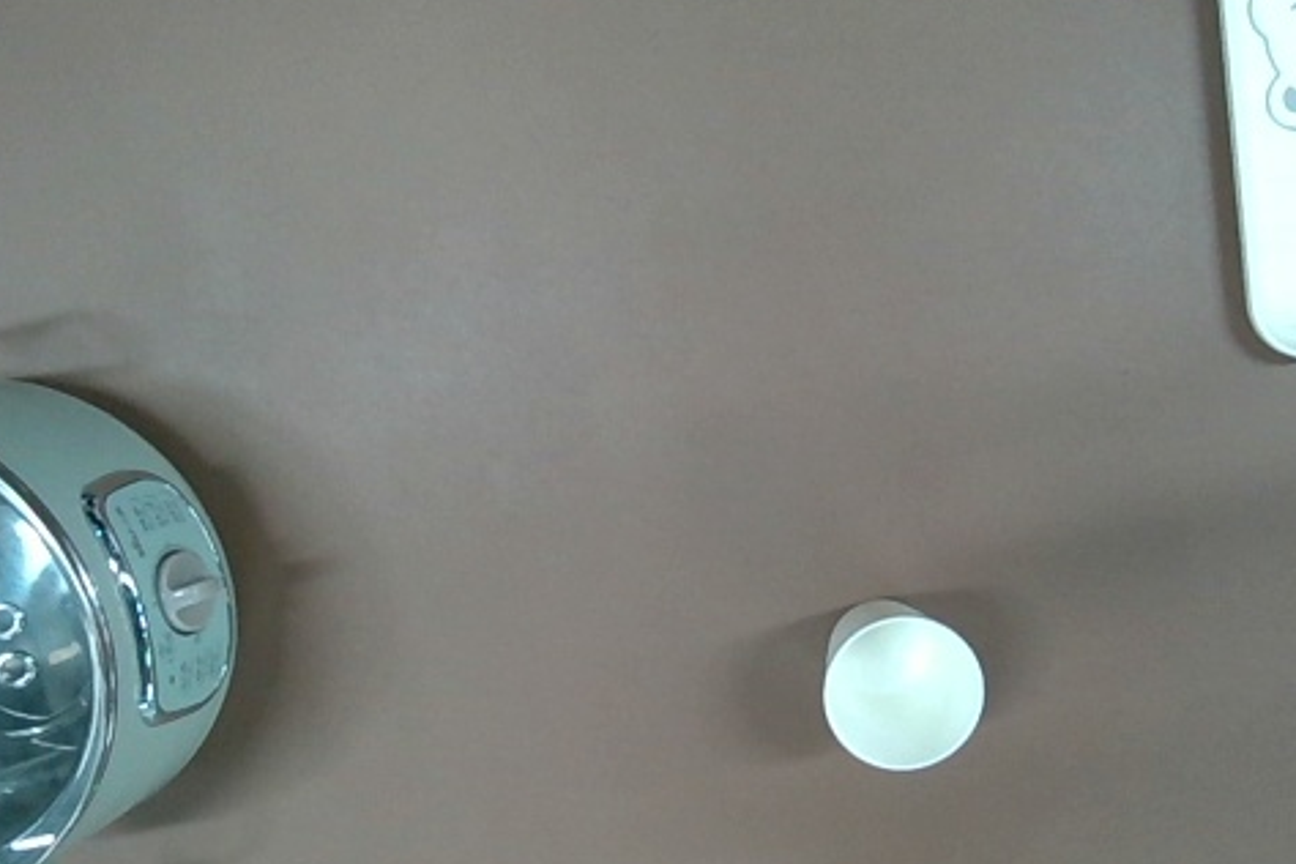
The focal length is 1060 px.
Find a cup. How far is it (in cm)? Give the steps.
Pixel: (903, 690)
Endpoints: (827, 654), (974, 727)
Size in the image = sqrt((974 - 827)**2 + (727 - 654)**2) = 164 px
Physical size ~ 7.7 cm
Depth = focal length * physical size / size in the image = 1060 * 7.7 / 164 = 49.8 cm
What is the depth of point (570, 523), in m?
0.584
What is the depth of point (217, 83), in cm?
54.9
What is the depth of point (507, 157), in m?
0.553
